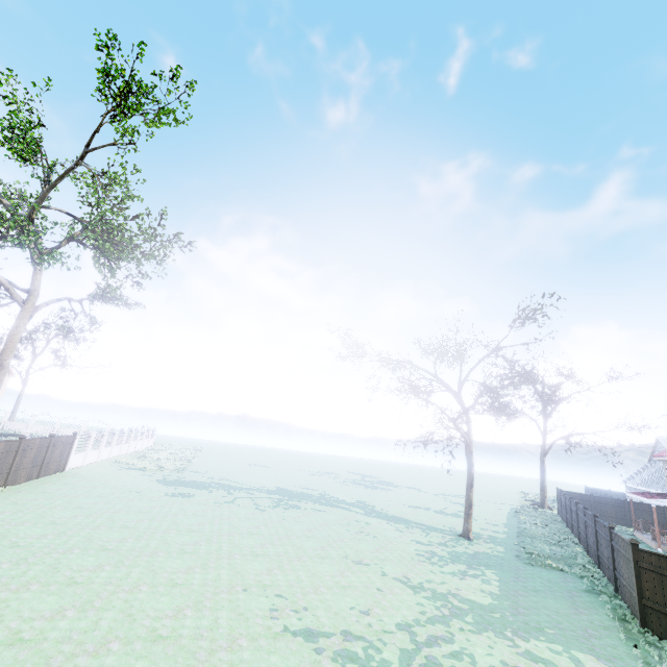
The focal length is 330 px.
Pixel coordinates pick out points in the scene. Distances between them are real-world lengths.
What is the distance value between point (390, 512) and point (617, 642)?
16.1 metres

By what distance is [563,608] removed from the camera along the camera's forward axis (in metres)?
11.3

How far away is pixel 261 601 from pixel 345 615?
2327 millimetres

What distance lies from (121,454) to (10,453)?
2053 centimetres

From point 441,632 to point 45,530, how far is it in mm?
13701

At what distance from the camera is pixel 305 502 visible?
2289 cm

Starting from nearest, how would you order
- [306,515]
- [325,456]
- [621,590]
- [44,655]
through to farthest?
[44,655], [621,590], [306,515], [325,456]

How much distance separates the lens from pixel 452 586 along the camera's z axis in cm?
1192

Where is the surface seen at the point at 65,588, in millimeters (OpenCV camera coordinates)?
(-6878, 6530, 8547)

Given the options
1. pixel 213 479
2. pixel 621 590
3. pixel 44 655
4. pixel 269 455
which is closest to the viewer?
pixel 44 655

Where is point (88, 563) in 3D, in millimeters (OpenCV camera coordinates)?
(-7400, 6928, 10055)

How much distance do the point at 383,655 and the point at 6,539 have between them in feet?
40.6

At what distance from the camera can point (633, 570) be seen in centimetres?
1077

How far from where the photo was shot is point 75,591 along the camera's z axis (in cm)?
847

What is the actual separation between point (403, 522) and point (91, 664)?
61.6 ft

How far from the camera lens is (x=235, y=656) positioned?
271 inches

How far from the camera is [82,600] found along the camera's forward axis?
810 centimetres

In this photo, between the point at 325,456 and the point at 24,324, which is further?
the point at 325,456

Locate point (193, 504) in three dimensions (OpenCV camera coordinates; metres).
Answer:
(-7.74, 9.46, 18.41)

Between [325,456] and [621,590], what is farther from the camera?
[325,456]

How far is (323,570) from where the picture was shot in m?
11.8

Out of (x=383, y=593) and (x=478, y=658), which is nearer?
(x=478, y=658)

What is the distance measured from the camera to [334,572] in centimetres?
1174
